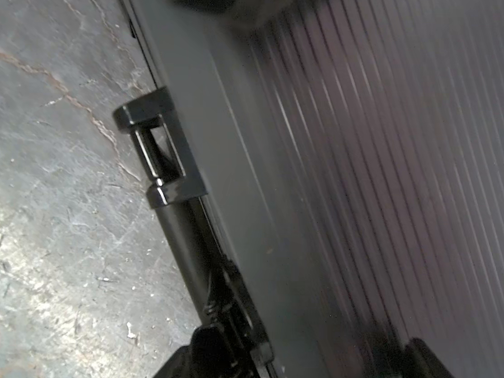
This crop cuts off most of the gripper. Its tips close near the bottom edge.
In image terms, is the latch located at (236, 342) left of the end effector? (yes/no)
yes
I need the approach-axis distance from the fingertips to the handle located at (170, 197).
approximately 30 millimetres
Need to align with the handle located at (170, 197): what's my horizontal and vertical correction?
left by 44 millimetres; up by 41 millimetres
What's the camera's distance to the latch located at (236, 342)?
approximately 96 millimetres
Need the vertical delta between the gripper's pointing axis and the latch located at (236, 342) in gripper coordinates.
up by 7 millimetres
